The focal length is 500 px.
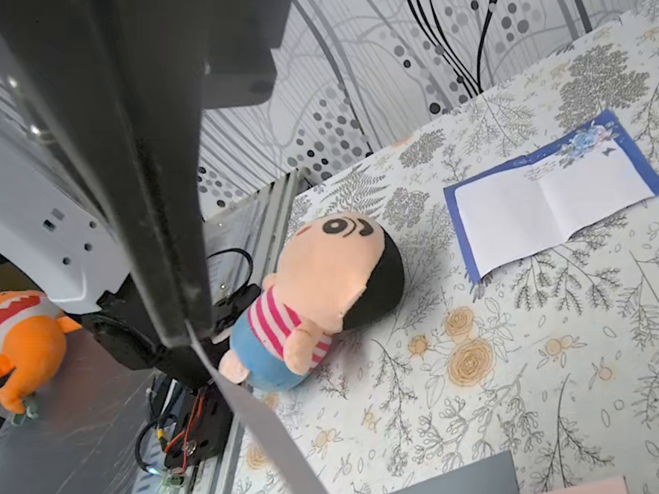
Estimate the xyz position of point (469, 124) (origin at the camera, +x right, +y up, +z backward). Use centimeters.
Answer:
(16.4, 13.0, -56.8)

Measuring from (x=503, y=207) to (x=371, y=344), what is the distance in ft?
0.54

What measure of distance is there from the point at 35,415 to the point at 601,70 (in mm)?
844

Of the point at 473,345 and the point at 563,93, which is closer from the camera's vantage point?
the point at 473,345

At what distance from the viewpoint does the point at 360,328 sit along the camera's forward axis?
470 millimetres

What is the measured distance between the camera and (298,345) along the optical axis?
424 mm

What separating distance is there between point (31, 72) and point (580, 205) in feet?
1.23

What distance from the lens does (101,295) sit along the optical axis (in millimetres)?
448

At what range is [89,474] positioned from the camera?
606 mm

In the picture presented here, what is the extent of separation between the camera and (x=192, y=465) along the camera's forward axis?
49.7cm

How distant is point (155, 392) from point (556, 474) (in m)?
0.49

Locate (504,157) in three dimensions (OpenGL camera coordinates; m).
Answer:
(0.180, 0.084, -0.491)

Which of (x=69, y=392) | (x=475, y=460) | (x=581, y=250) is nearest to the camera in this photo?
(x=475, y=460)

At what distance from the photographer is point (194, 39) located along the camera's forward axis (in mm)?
128

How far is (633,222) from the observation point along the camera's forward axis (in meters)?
0.34

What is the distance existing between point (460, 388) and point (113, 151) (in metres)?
0.30

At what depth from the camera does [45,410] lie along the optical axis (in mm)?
784

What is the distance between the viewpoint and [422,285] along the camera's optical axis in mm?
453

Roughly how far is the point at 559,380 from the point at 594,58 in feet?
1.15

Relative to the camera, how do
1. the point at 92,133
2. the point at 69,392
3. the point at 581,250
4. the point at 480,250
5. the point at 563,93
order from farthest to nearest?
the point at 69,392 > the point at 563,93 > the point at 480,250 > the point at 581,250 > the point at 92,133

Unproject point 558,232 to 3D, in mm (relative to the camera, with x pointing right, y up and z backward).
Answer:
(188, 12, -383)

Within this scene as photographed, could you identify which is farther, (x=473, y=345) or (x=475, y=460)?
(x=473, y=345)

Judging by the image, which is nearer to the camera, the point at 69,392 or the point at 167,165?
the point at 167,165
